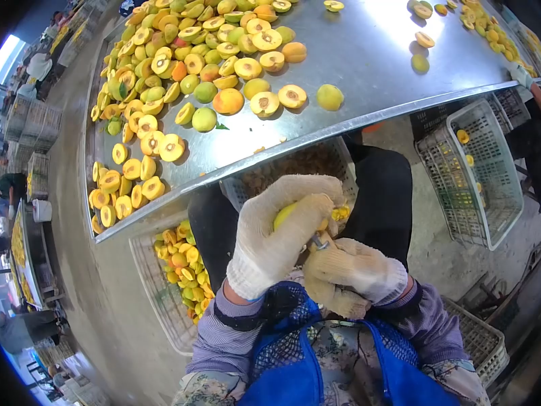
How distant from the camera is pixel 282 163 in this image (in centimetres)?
71.4

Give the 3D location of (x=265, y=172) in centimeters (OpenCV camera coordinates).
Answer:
(-1.7, -10.5, 72.3)

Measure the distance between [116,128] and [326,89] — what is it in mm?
645

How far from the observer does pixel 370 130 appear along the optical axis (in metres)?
0.752

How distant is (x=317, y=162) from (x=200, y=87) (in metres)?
0.464

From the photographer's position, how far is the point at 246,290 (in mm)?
190

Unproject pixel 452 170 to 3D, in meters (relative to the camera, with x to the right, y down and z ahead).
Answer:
(0.650, -0.111, 0.525)

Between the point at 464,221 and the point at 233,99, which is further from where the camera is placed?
the point at 464,221

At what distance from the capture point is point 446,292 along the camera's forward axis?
0.635m

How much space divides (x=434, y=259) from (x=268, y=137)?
2.791 ft

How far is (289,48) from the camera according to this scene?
1.296 ft

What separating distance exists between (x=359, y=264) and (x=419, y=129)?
2.781ft

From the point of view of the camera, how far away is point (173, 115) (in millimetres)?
483

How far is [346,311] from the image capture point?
0.564 feet

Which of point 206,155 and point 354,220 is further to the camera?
point 206,155

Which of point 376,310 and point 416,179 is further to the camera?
point 416,179

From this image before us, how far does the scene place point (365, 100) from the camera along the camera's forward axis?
15.62 inches

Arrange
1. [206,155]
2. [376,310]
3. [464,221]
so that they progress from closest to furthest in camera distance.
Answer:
[376,310], [206,155], [464,221]

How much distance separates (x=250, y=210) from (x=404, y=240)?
362mm

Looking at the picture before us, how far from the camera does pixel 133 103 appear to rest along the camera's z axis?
46.8 cm

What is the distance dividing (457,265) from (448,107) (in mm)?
757

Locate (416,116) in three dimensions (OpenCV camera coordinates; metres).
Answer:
(0.642, -0.381, 0.693)

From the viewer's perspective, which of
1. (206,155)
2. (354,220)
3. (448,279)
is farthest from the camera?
(448,279)
